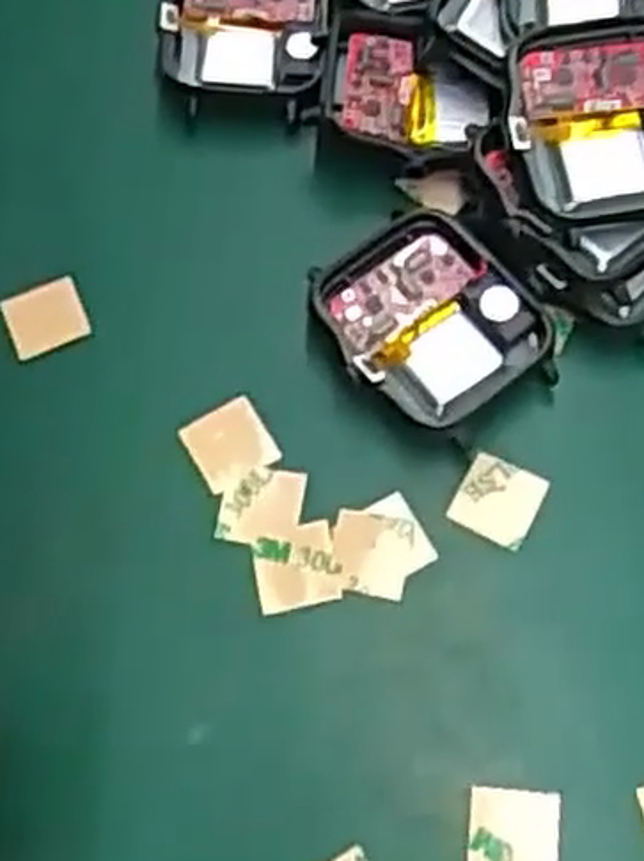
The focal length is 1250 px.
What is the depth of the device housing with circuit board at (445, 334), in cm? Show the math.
Edges: (370, 238), (490, 403)
Real span ≈ 4.1 cm
Span in the image = √((490 − 370)² + (403 − 238)²) = 204 px
Distance = focal length × real span ÷ span in the image = 1250 × 4.1 ÷ 204 = 25.1 cm
